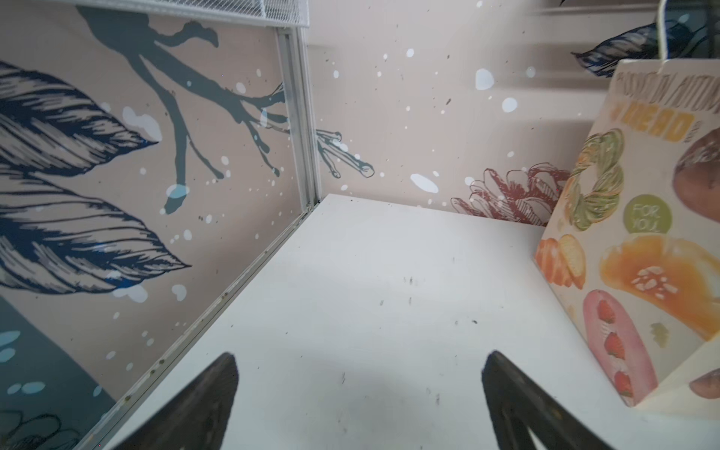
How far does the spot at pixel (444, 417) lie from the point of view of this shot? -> about 0.244 metres
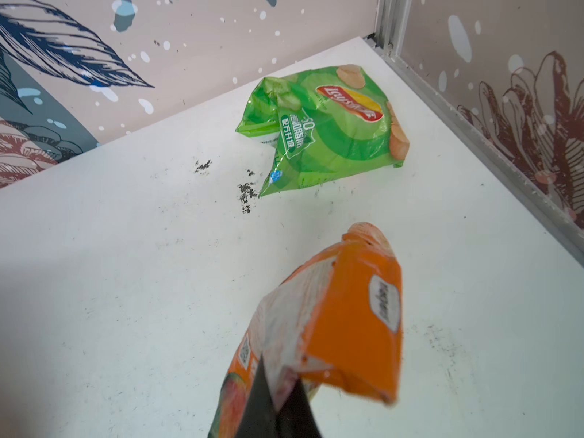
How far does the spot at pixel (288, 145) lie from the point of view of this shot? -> about 0.246 metres
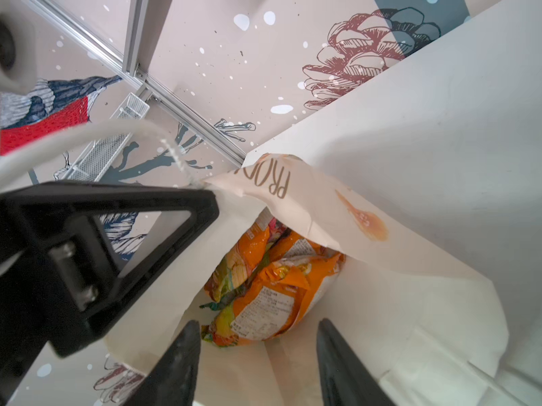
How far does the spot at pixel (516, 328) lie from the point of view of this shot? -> about 0.165 metres
